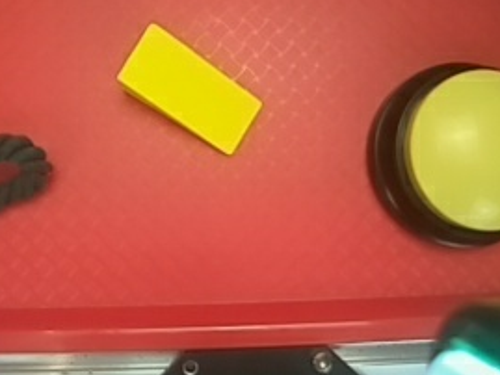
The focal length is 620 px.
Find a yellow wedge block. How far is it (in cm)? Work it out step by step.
Position in the image: (188, 88)
Opposite edges: (132, 52), (250, 127)
Span in pixels = √((250 − 132)² + (127 − 52)²) = 140 px
Physical span ≈ 6.3 cm
Depth = focal length × physical span ÷ span in pixels = 620 × 6.3 ÷ 140 = 27.9 cm
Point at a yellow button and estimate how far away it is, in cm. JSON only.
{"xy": [478, 151], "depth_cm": 25.7}
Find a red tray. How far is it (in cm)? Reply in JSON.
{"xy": [205, 264], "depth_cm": 28.8}
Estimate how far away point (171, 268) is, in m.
0.288
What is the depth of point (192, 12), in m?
0.297
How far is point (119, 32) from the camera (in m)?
0.295
